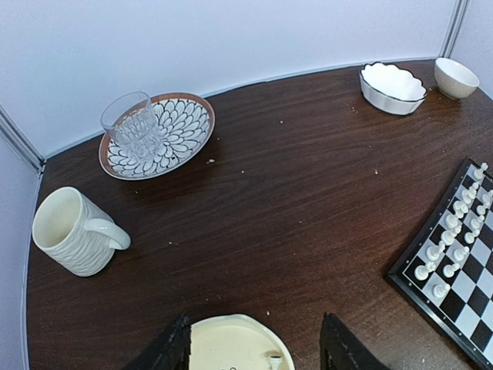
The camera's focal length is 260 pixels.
From the end effector fingertips to the white pawn at (421, 271) it is 0.251 m.
To be level with the black-and-white chequered board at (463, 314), the gripper must still advance 0.076 m.
To aim the arm at the black-and-white chequered board, jog it 0.248 m right and 0.134 m down.
